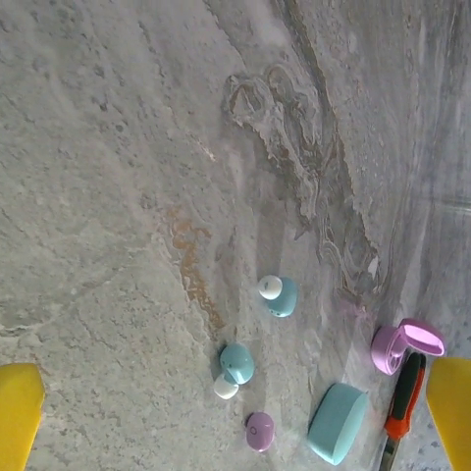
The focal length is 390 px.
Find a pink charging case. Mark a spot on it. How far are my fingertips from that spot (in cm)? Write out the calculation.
Where the fingertips would meet: pixel (231, 380), depth ≈ 9.3 cm
Pink charging case: pixel (414, 334), depth ≈ 36.9 cm
Ahead = object depth - fingertip depth = 36.9 - 9.3 = 27.6 cm
Right of the fingertips ≈ 18.0 cm
Down from the fingertips ≈ 6.0 cm
Distance = √(ahead² + right² + down²) = √(27.6² + 18.0² + 6.0²) = 33.5 cm
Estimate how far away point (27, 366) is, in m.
0.089
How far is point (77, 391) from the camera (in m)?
0.135
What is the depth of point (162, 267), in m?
0.151
